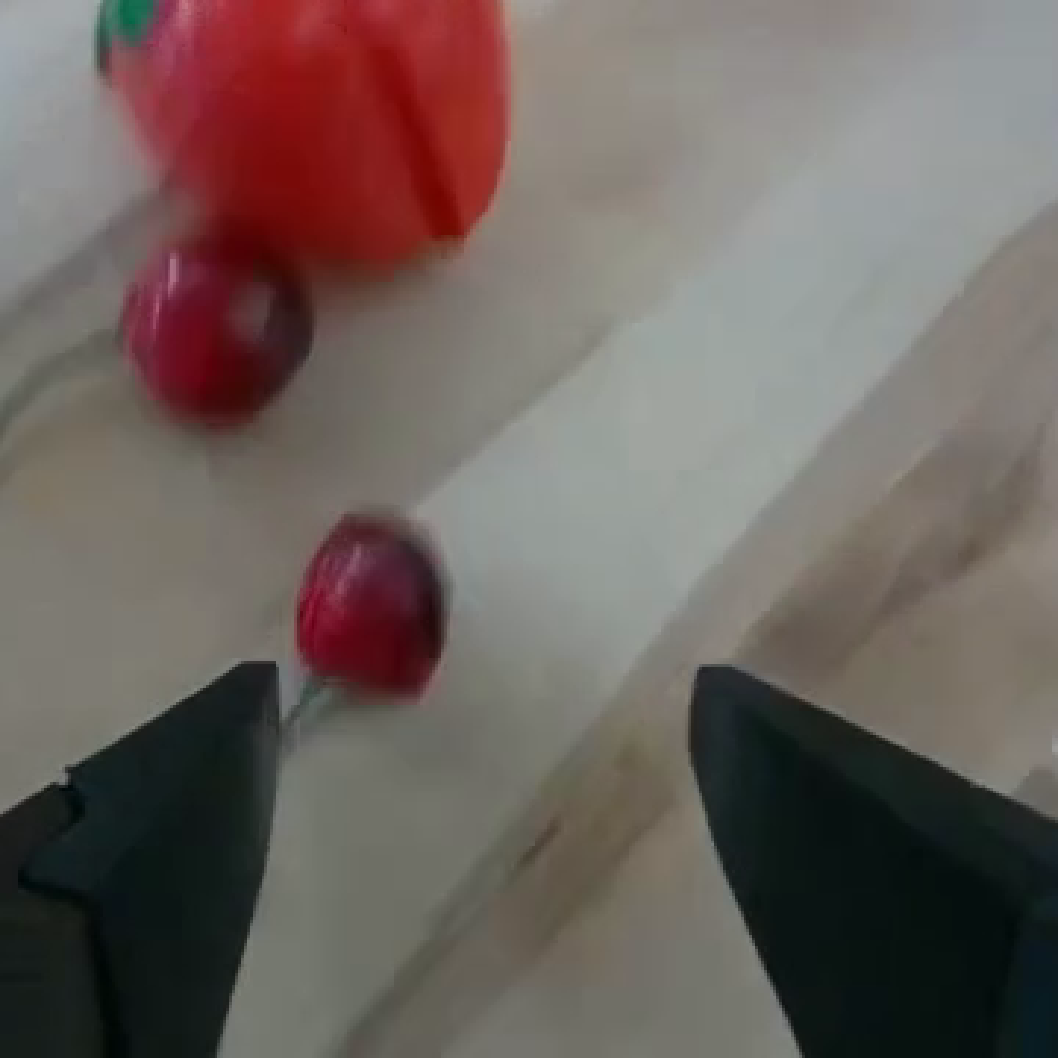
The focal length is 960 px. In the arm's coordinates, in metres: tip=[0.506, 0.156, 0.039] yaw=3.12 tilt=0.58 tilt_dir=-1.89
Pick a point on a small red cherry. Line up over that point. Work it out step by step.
Small red cherry: pixel (371, 601)
Spot straight below the gripper: (453, 708)
Error right in the image ≈ -0.013 m
Error up in the image ≈ 0.012 m
Image right, in the arm's axes = (cos(yaw), sin(yaw)) = (cos(3.12), sin(3.12)) = (-1.000, 0.022)
Image up, in the arm's axes = (-sin(yaw), cos(yaw)) = (-0.022, -1.000)
Move = error right × image right + error up × image up = -0.013 × (-1.000, 0.022) + 0.012 × (-0.022, -1.000) = (0.013, -0.012) m
Goal = tip + move = (0.506, 0.156) + (0.013, -0.012) = (0.519, 0.144) m
Distance to move = √(0.013² + (-0.012)²) = 0.018 m
Lined up already (within 0.02 m)? 0.018 < 0.02, so yes
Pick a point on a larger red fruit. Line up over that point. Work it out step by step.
Larger red fruit: pixel (321, 107)
Spot straight below the gripper: (453, 708)
Error right in the image ≈ -0.023 m
Error up in the image ≈ 0.059 m
Image right, in the arm's axes = (cos(yaw), sin(yaw)) = (cos(3.12), sin(3.12)) = (-1.000, 0.022)
Image up, in the arm's axes = (-sin(yaw), cos(yaw)) = (-0.022, -1.000)
Move = error right × image right + error up × image up = -0.023 × (-1.000, 0.022) + 0.059 × (-0.022, -1.000) = (0.022, -0.060) m
Goal = tip + move = (0.506, 0.156) + (0.022, -0.060) = (0.528, 0.096) m
Distance to move = √(0.022² + (-0.060)²) = 0.064 m
Lined up already (within 0.02 m)? 0.064 ≥ 0.02, so no
